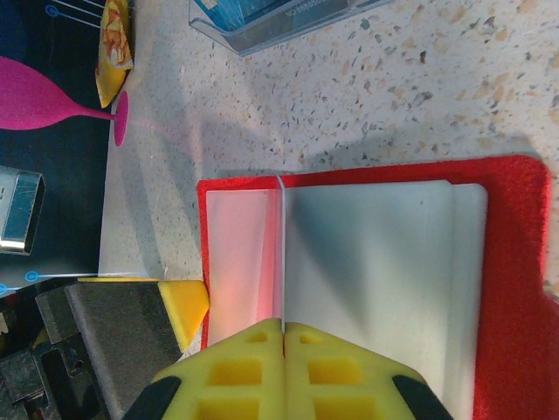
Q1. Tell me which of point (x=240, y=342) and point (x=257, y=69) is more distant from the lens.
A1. Point (x=257, y=69)

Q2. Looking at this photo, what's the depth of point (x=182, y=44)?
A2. 0.274 m

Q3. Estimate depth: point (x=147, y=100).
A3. 0.357 m

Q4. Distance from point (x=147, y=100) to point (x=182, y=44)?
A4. 0.105 m

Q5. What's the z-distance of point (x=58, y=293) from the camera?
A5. 0.137 m

